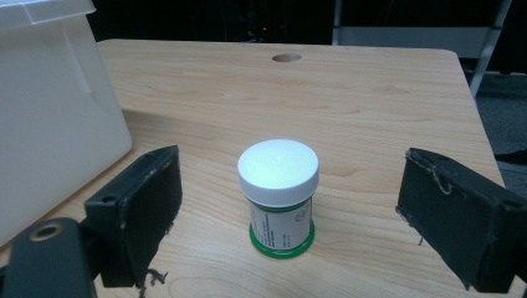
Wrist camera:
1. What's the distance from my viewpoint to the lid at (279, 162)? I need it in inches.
The lid at (279, 162) sits about 5 in away.
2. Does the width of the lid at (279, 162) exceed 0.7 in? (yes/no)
yes
